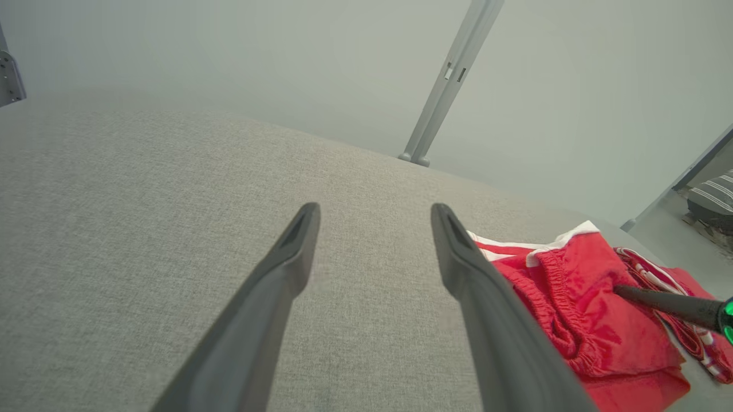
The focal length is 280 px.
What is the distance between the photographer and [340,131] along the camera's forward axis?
2.400ft

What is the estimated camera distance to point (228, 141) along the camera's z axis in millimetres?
320

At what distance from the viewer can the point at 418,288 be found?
0.24 meters

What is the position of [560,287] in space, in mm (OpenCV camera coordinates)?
(178, 83, 251)

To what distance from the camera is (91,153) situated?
23.8 centimetres

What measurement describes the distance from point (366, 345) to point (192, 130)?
0.30 m

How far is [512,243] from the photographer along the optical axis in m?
0.32

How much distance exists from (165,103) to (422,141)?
59.2cm

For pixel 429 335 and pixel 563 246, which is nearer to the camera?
pixel 429 335

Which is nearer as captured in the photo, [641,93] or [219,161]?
[219,161]

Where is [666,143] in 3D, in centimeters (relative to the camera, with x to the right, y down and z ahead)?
(95.0, -17.0, 84.0)

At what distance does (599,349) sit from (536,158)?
0.74m

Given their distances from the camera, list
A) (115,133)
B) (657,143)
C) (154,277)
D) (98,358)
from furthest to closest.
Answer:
(657,143) > (115,133) > (154,277) > (98,358)

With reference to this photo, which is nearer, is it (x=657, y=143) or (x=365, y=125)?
(x=365, y=125)

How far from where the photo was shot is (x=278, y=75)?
63.6 centimetres

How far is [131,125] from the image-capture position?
288mm

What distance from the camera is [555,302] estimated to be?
244mm

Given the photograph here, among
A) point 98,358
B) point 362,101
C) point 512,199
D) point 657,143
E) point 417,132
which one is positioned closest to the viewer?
point 98,358

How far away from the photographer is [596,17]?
0.62 meters

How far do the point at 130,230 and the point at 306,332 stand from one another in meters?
0.14

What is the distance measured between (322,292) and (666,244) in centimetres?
245.5

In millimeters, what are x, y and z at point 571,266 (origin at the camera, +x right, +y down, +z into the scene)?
(204, 69, 272)

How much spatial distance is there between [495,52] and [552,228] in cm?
45.8
